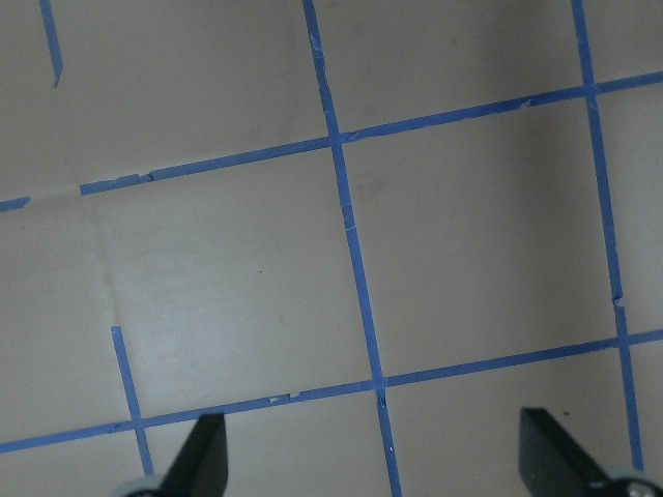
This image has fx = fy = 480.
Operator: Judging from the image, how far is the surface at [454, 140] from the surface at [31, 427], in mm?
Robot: 508
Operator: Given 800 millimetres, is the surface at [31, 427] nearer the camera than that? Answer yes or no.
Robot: yes
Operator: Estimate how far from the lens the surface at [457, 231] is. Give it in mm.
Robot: 455
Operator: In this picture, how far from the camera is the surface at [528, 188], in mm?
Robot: 449
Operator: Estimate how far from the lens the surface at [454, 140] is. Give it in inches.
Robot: 18
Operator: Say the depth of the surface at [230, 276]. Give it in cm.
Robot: 47
